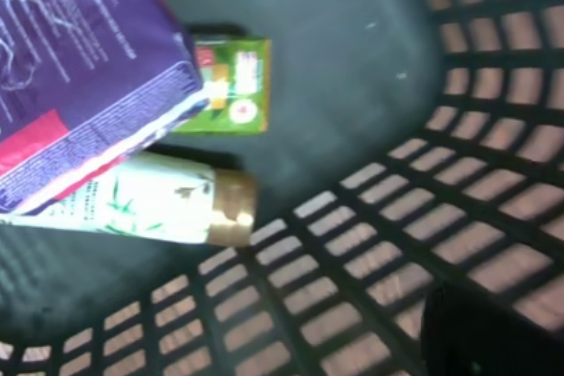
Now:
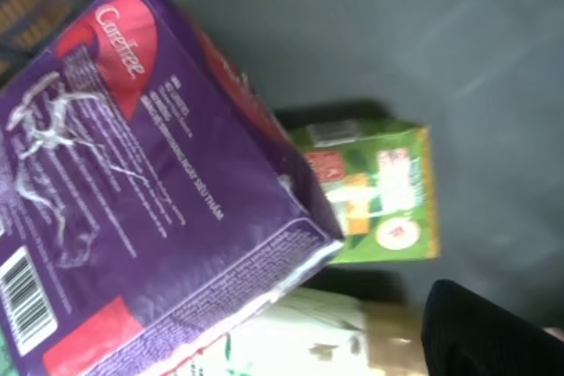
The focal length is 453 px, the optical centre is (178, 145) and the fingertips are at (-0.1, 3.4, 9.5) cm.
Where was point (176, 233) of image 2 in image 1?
[100, 67]
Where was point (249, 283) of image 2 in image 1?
[145, 106]
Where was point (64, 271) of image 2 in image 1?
[9, 92]
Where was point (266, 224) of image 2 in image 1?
[163, 63]
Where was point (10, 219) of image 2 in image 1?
out of view
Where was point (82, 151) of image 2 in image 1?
[32, 6]
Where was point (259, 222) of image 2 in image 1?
[158, 62]
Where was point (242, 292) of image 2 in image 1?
[140, 112]
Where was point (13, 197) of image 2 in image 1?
out of view
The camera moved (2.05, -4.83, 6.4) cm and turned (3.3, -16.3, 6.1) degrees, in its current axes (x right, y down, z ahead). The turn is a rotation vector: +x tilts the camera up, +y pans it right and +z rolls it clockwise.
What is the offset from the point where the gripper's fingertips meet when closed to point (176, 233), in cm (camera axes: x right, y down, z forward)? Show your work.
Same point in image 1: (100, 67)
Lens distortion: small
With the camera's turn undone = (100, 67) rotated by (-3.3, 16.3, -6.1) degrees = (223, 96)
Shift in y = 96 - 233 = -137 px
Pixels from centre = 96 - 145 = -49 px
Depth = (focal length · move down - pixels from centre · move ahead) / shift = (453 · (-4.83) - (-49) · 6.4) / (-137) = (-2187.99 - (-313.6)) / (-137) = -1874.39 / (-137) = 13.7 cm
Right of the camera = (x - centre x) · depth / focal length = (176 - 178) · 13.7 / 453 = -0.1 cm
Down from the camera = (y - centre y) · depth / focal length = (233 - 145) · 13.7 / 453 = 2.7 cm
Offset = (right, down, depth) - fingertips = (-0.1, 2.7, 13.7) - (-0.1, 3.4, 9.5) = (0.0, -0.7, 4.2) cm
Is that point where the fingertips would close? no
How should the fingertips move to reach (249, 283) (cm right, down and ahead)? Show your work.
Same point in image 1: (145, 106)
Lens distortion: small
With the camera's turn undone = (145, 106) rotated by (-3.3, 16.3, -6.1) degrees = (272, 129)
Shift in y = 129 - 283 = -154 px
Pixels from centre = 129 - 145 = -16 px
Depth = (focal length · move down - pixels from centre · move ahead) / shift = (453 · (-4.83) - (-16) · 6.4) / (-154) = (-2187.99 - (-102.4)) / (-154) = -2085.59 / (-154) = 13.5 cm
Right of the camera = (x - centre x) · depth / focal length = (249 - 178) · 13.5 / 453 = 2.1 cm
Down from the camera = (y - centre y) · depth / focal length = (283 - 145) · 13.5 / 453 = 4.1 cm
Offset = (right, down, depth) - fingertips = (2.1, 4.1, 13.5) - (-0.1, 3.4, 9.5) = (2.2, 0.7, 4.0) cm
Is that point where the fingertips would close? no
